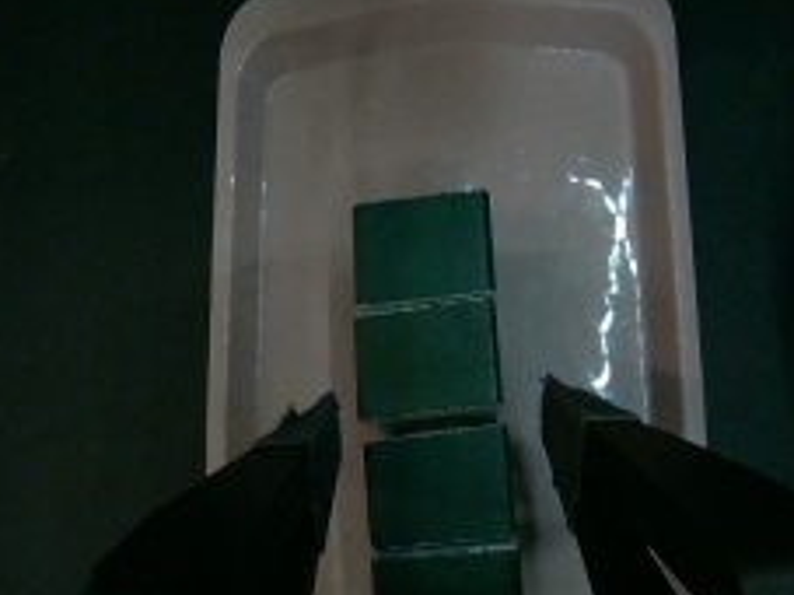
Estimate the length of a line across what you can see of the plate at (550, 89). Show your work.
Real size ≈ 16.4 cm
Edge pixels: (211, 377), (697, 377)
Size in pixels = 697 - 211 = 486 px
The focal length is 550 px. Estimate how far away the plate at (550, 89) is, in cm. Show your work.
Depth = focal length · real size / size in pixels = 550 · 16.4 / 486 = 18.6 cm
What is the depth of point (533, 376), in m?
0.19
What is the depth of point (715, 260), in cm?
19.4
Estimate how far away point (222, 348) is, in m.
0.19
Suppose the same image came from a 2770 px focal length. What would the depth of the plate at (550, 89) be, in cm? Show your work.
Depth = focal length · real size / size in pixels = 2770 · 16.4 / 486 = 93.5 cm
